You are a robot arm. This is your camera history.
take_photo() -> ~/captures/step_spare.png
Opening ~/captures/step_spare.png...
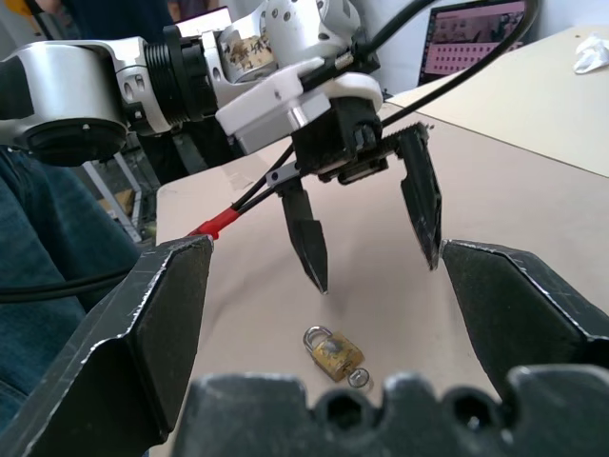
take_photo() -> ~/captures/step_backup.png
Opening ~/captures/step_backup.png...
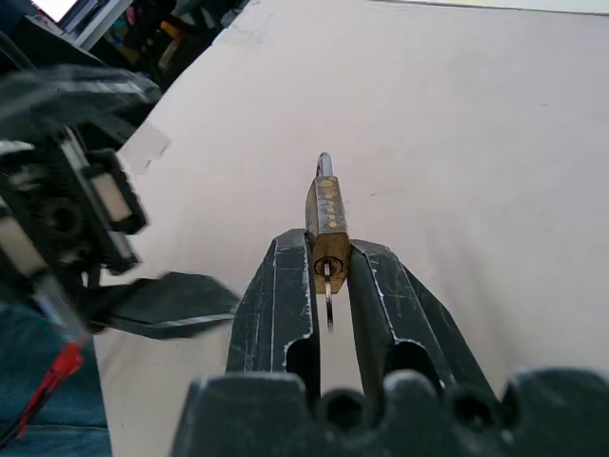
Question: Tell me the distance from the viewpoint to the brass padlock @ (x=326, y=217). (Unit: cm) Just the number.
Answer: 9.4

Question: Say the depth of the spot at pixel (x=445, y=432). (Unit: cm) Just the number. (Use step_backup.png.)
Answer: 5.1

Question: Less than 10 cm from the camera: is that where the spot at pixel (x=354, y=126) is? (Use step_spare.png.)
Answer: nope

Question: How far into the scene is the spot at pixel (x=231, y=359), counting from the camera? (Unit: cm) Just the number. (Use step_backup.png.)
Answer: 6.0

